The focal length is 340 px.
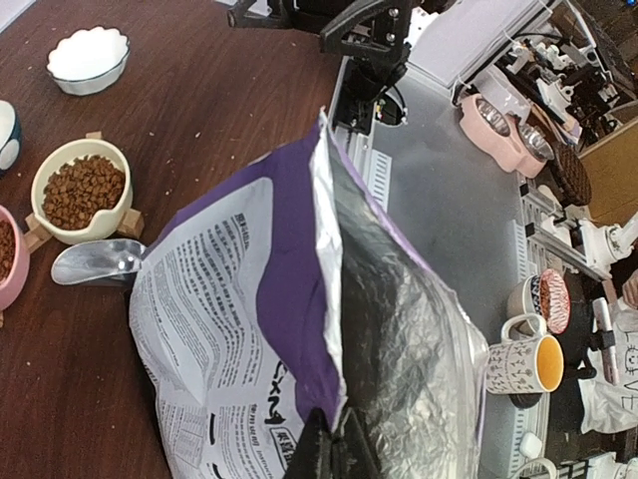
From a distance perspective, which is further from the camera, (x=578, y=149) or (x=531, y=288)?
(x=578, y=149)

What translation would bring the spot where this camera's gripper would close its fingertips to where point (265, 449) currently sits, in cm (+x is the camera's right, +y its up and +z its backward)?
(-2.8, -3.3, -3.3)

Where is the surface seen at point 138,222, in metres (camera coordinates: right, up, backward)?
(-0.215, 0.031, -0.337)

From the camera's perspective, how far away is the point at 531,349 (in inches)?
16.24

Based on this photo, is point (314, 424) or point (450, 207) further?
point (450, 207)

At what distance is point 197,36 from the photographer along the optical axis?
1.654 feet

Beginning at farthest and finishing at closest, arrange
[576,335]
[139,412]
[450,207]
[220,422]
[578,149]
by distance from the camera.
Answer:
1. [578,149]
2. [576,335]
3. [450,207]
4. [139,412]
5. [220,422]

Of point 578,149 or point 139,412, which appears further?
point 578,149

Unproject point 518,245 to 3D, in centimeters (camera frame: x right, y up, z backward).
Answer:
(41.4, 0.8, -64.8)

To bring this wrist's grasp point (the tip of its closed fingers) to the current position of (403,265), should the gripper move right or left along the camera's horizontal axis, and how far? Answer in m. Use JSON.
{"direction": "right", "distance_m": 0.024}

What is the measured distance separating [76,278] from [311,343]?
327 millimetres

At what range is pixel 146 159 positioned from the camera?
0.401 m

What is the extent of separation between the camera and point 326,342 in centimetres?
9.0

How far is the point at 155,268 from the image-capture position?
196 millimetres

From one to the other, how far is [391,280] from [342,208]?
32 mm

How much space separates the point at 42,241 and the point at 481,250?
70.0 cm

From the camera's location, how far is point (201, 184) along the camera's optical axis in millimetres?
423

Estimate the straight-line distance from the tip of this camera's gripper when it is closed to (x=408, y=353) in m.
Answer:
0.032

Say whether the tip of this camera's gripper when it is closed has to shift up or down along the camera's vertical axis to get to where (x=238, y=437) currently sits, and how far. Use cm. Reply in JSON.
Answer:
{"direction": "down", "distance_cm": 3.7}

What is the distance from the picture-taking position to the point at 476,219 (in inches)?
24.15

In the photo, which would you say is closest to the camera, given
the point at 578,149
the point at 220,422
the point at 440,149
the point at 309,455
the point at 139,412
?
the point at 309,455

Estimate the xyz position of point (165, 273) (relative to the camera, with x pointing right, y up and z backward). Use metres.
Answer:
(-0.098, -0.015, -0.187)

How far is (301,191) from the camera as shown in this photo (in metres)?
0.121

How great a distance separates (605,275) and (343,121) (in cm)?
85.3

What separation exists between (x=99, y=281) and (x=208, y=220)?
25.5cm

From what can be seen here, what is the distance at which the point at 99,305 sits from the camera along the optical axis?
1.062 ft

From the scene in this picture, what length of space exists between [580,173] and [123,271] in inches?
69.69
